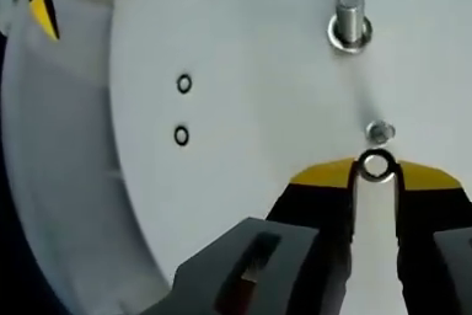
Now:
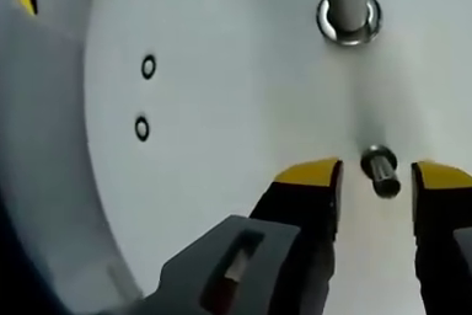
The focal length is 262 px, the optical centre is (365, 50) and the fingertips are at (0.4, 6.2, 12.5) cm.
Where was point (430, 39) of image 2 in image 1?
[410, 44]
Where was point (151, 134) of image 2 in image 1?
[191, 141]
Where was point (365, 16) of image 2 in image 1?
[361, 28]
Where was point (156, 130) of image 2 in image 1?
[194, 137]
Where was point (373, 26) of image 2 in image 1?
[366, 36]
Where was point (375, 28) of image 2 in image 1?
[368, 38]
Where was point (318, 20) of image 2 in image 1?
[327, 34]
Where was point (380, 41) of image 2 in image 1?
[373, 48]
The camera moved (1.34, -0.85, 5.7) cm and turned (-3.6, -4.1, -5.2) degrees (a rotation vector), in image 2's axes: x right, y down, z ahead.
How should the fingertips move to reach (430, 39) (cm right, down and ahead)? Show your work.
Same point in image 1: (410, 44)
Lens distortion: small
Corrected for the turn = (410, 44) rotated by (3.6, 4.1, 5.2) degrees = (431, 32)
Disparity in y = 32 − 39 = -7 px, too small to triangulate
Depth by eye ≈ 15.6 cm
Right of the camera = (x − centre x) × depth ÷ focal length = (430 − 365) × 15.6 ÷ 262 = 3.9 cm
Down from the camera = (y − centre y) × depth ÷ focal length = (39 − 50) × 15.6 ÷ 262 = -0.7 cm
Offset = (right, down, depth) − fingertips = (3.9, -0.7, 15.6) − (0.4, 6.2, 12.5) = (3.5, -6.9, 3.1) cm
If I closed now, would that point be between the fingertips? no
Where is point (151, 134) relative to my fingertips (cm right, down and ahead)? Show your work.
Same point in image 1: (191, 141)
Lens distortion: too large to triangulate
Depth by eye ≈ 13.6 cm
Right of the camera ≈ -15.6 cm
Down from the camera ≈ 6.2 cm
Offset = (right, down, depth) − fingertips = (-15.6, 6.2, 13.6) − (0.4, 6.2, 12.5) = (-16.0, 0.0, 1.1) cm
If I closed now, would that point be between the fingertips? no
